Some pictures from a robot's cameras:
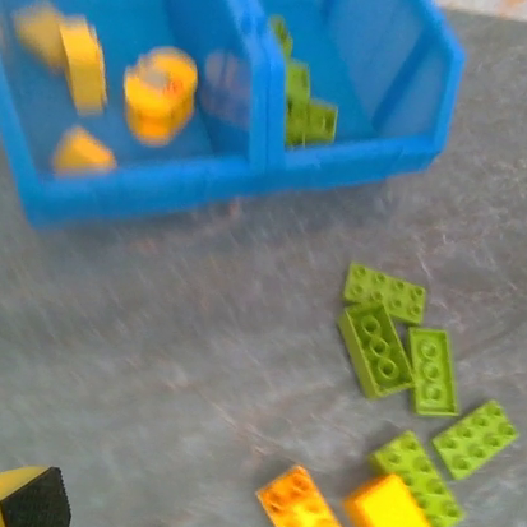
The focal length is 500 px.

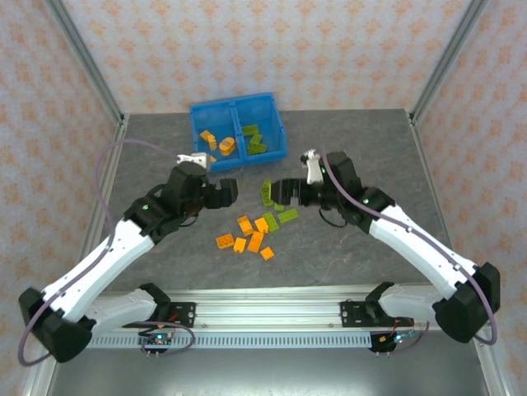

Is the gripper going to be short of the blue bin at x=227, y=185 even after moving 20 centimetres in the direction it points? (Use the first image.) yep
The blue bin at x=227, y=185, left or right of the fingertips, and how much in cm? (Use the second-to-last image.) That's 5.3 centimetres left.
